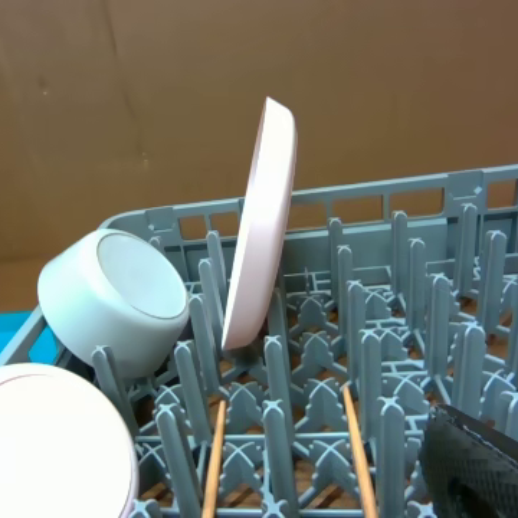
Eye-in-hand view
Q: What is the fingertip distance to the chopsticks @ (215, 461)? Report lengths in centimetres. Just the number.
A: 21.1
